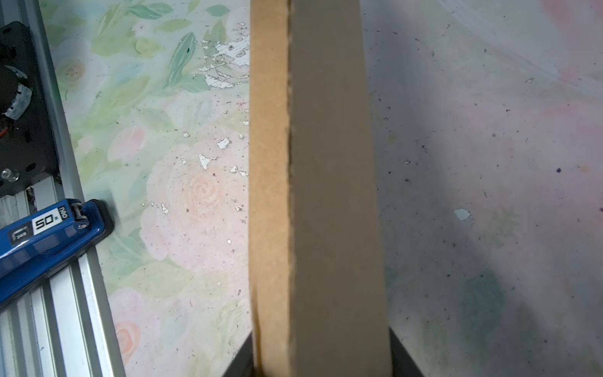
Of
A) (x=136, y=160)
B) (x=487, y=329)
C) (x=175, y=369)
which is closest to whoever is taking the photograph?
(x=487, y=329)

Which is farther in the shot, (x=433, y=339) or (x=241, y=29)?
(x=241, y=29)

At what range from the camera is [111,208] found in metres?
0.264

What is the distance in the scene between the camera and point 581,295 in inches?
7.18

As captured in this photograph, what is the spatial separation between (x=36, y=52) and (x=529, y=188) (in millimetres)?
538

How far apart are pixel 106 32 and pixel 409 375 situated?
1.385 ft

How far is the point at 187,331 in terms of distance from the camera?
224mm

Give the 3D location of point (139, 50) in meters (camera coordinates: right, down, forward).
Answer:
(-0.181, -0.146, 0.308)

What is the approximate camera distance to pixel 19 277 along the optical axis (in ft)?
0.800

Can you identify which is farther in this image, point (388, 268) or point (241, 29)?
point (241, 29)

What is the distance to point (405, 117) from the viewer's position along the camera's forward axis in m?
0.238

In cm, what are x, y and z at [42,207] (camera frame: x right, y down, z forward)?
(-25.8, 1.8, 27.8)

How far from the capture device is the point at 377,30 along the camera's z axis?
0.872 ft

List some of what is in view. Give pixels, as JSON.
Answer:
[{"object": "box", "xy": [322, 149]}]

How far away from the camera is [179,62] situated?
0.294 m

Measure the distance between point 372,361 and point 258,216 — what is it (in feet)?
0.163

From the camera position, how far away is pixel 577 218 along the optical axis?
0.195 meters

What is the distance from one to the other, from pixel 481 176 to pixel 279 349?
222 millimetres
